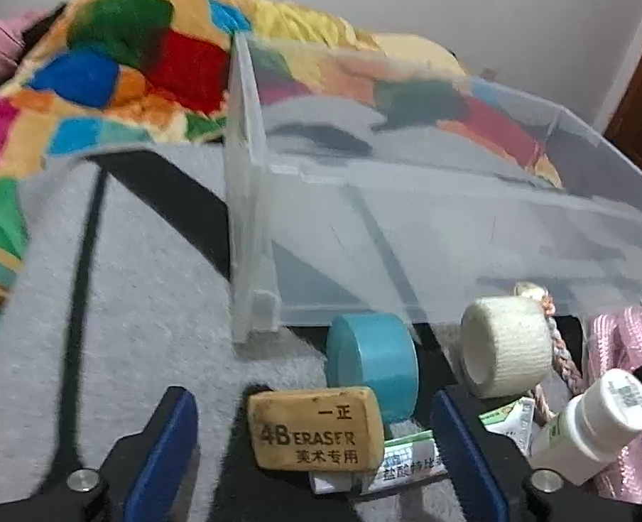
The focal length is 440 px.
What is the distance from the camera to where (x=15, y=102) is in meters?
0.417

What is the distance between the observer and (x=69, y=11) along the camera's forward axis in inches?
20.37

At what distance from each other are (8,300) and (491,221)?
7.83 inches

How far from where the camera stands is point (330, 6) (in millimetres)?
1498

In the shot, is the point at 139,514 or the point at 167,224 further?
the point at 167,224

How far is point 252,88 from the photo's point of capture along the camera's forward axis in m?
0.157

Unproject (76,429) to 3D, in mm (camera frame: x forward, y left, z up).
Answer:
(119, 80, -54)

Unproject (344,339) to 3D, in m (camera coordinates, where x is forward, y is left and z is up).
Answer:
(0.138, -0.008, -0.025)

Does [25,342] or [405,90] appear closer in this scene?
[25,342]

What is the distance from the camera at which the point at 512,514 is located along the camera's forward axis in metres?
0.065

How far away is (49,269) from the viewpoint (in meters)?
0.166

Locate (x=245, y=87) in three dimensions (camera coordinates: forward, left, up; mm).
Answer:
(157, 29, 67)

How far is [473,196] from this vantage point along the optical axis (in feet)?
0.453

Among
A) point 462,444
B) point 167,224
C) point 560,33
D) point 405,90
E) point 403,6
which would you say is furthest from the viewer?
point 560,33

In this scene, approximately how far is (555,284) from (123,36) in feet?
2.016

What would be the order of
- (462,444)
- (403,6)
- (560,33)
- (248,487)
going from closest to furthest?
(462,444) → (248,487) → (403,6) → (560,33)

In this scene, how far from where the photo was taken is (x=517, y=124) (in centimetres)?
29.6

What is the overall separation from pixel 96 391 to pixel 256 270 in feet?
0.232

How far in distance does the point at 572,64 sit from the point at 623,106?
1.334 feet

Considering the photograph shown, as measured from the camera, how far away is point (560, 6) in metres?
1.562

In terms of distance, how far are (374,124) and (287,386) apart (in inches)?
7.54

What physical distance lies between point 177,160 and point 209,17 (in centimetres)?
49.4

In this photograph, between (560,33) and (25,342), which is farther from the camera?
(560,33)
